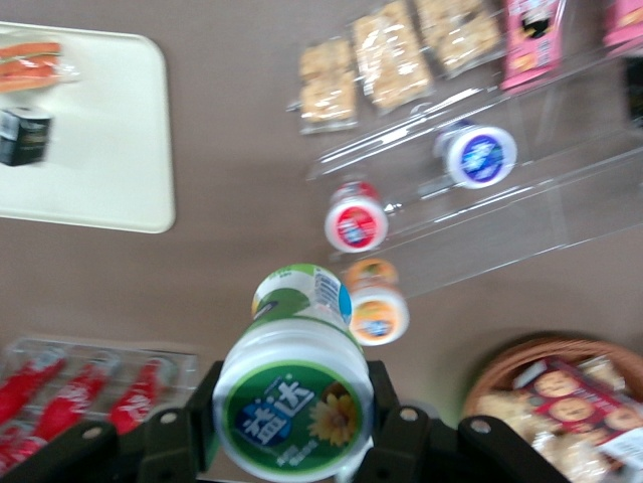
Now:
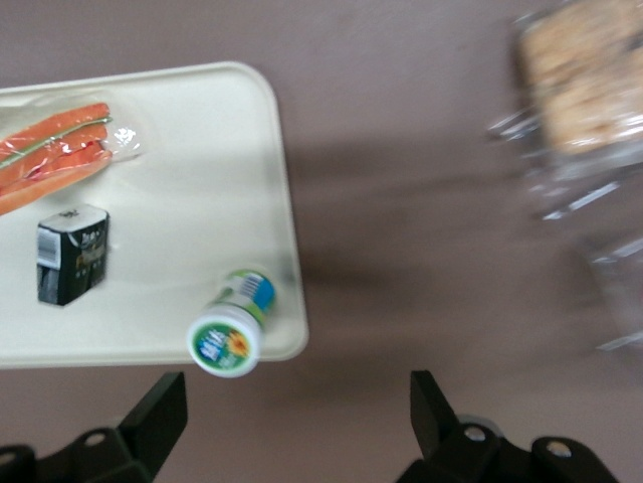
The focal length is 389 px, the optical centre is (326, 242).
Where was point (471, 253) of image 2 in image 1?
[277, 181]
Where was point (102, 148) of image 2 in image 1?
[53, 70]
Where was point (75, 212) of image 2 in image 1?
[29, 109]
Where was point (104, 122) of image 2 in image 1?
[56, 55]
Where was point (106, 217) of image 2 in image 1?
[50, 118]
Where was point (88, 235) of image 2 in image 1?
[36, 125]
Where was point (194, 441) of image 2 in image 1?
[91, 291]
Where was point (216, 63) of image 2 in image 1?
[131, 34]
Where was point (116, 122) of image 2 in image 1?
[64, 56]
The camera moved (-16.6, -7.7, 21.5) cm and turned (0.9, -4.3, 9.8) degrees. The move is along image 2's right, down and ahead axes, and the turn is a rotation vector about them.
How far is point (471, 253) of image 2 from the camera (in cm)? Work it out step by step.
In image 1: (277, 181)
Lens distortion: small
Without the rotation = (277, 181) rotated by (-0.9, 4.3, -9.8) degrees = (297, 194)
Shift in x = 297 − 471 = -174 px
Pixels from centre = 297 − 326 = -29 px
Depth = (focal length × move right − pixels from centre × move ahead) / shift = (389 × (-16.6) − (-29) × 21.5) / (-174) = (-6457.4 − (-623.5)) / (-174) = -5833.9 / (-174) = 33.5 cm
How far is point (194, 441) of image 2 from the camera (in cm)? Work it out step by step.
In image 1: (91, 291)
Lens distortion: small
Without the rotation = (91, 291) rotated by (-0.9, 4.3, -9.8) degrees = (140, 331)
Shift in y = 331 − 441 = -110 px
Pixels from centre = 331 − 242 = 89 px
Depth = (focal length × move down − pixels from centre × move ahead) / shift = (389 × (-7.7) − 89 × 21.5) / (-110) = (-2995.3 − 1913.5) / (-110) = -4908.8 / (-110) = 44.6 cm
